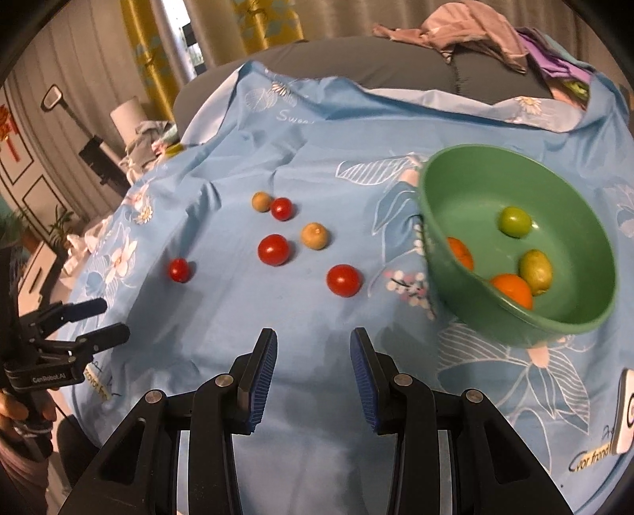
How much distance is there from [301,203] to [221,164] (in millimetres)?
239

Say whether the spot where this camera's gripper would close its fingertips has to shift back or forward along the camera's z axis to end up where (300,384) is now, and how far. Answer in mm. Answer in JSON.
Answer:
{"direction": "forward", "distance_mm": 29}

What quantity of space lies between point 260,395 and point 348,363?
100 millimetres

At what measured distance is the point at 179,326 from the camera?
222 millimetres

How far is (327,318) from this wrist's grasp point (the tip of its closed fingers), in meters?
0.069

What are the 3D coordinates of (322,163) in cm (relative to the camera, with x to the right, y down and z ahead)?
(0.8, -14.0, 29.5)

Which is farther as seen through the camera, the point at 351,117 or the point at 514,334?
the point at 351,117

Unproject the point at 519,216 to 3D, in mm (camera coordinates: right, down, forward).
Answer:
(214, -58, 187)

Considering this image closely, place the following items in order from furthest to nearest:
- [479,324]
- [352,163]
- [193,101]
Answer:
[193,101] → [352,163] → [479,324]

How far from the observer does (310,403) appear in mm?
136

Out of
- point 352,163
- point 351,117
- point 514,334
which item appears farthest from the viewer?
point 351,117

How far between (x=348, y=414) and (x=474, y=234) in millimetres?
210

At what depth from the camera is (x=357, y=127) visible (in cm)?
41.7

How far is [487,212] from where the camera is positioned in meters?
0.222

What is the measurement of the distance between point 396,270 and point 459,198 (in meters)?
0.127

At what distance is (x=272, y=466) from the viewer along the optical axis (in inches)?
5.07

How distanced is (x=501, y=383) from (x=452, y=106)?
0.513m

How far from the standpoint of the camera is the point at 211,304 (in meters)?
0.232

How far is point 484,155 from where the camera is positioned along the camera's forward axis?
0.191 metres

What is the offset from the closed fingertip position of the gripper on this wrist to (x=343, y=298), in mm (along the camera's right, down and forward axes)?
(22, -13, 77)

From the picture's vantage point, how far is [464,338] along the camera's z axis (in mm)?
161

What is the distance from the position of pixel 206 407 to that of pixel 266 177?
29.7 cm

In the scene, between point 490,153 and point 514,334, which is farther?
point 490,153

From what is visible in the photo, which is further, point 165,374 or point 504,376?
point 165,374

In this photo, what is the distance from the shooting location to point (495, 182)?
0.671 feet

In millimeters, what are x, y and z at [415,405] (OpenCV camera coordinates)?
(31, 41, 63)

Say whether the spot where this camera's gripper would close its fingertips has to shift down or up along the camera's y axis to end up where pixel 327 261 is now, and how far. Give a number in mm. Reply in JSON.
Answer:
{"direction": "up", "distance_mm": 46}
